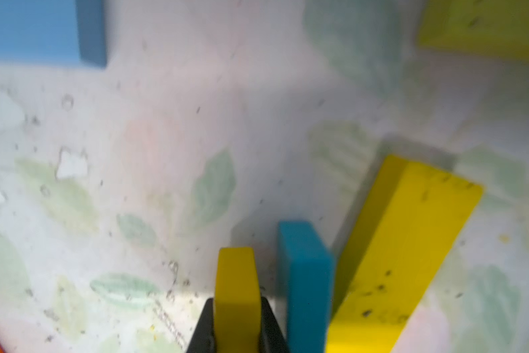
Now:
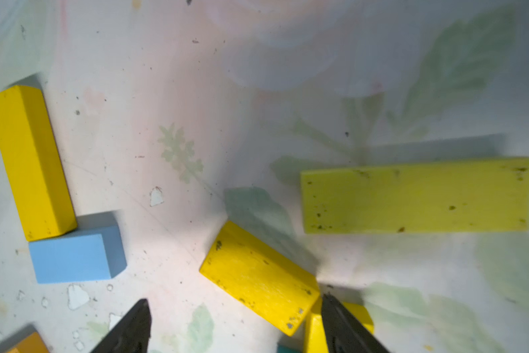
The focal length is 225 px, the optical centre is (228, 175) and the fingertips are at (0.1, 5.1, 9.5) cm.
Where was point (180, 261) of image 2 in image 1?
[205, 74]
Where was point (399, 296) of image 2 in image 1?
[499, 168]
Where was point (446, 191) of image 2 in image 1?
out of view
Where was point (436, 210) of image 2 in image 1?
out of view
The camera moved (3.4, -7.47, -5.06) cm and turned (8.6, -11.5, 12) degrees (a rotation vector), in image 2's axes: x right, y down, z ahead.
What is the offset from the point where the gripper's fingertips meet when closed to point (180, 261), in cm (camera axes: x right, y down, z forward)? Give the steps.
In image 1: (205, 74)
Lens distortion: small
Without the rotation = (205, 74) rotated by (-8.6, 11.5, -12) degrees = (234, 115)
Disparity in y = 115 - 261 = -146 px
Pixels from centre = 115 - 175 = -60 px
Depth = (focal length * move down - pixels from centre * move ahead) / disparity = (225 * (-7.47) - (-60) * (-5.06)) / (-146) = (-1680.75 - 303.6) / (-146) = -1984.35 / (-146) = 13.6 cm
Right of the camera ≈ -2.9 cm
Down from the camera ≈ 4.8 cm
Offset = (right, down, depth) - fingertips = (-2.9, 4.8, 13.6) - (0.1, 5.1, 9.5) = (-3.0, -0.3, 4.1) cm
Would the fingertips close on that exact spot? no
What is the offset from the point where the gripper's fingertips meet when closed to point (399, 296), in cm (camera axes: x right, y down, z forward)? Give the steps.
In image 1: (499, 168)
Lens distortion: small
Without the rotation = (499, 168) rotated by (-8.6, 11.5, -12) degrees = (633, 125)
Disparity in x = 633 - 399 = 234 px
Pixels from centre = 633 - 228 = 405 px
Depth = (focal length * move right - pixels from centre * move ahead) / disparity = (225 * 3.4 - 405 * (-5.06)) / 234 = (765 - (-2049.3)) / 234 = 2814.3 / 234 = 12.0 cm
Right of the camera ≈ 9.1 cm
Down from the camera ≈ 6.0 cm
Offset = (right, down, depth) - fingertips = (9.1, 6.0, 12.0) - (0.1, 5.1, 9.5) = (9.0, 0.9, 2.5) cm
Would the fingertips close on that exact spot? no
